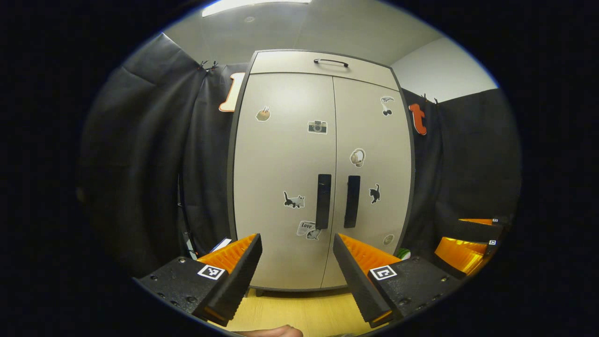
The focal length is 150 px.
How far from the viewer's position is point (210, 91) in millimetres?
637

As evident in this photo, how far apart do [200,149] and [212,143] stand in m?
0.072

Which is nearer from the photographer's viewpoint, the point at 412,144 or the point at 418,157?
the point at 412,144

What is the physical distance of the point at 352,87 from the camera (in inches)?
13.64

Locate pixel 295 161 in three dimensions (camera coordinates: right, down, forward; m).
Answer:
(-0.009, -0.025, 0.332)

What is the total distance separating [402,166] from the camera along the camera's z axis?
1.158ft

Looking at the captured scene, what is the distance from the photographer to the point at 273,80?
1.098ft

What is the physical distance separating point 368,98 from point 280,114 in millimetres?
259

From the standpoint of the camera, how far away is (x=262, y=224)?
32.5 cm

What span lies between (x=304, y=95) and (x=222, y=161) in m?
0.542

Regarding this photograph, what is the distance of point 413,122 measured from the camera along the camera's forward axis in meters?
0.774

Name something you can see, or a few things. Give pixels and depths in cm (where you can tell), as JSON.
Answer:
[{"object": "wooden counter", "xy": [299, 311]}, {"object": "sticker-covered grey cabinet", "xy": [323, 178], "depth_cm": 31.3}]

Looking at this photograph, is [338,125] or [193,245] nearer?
[338,125]

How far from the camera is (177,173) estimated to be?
534mm

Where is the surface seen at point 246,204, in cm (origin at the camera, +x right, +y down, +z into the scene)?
(-12.0, 8.7, 32.4)

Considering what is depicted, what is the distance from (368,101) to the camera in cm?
34.8

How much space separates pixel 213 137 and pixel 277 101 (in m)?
0.501

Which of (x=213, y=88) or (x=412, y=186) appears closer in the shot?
(x=412, y=186)
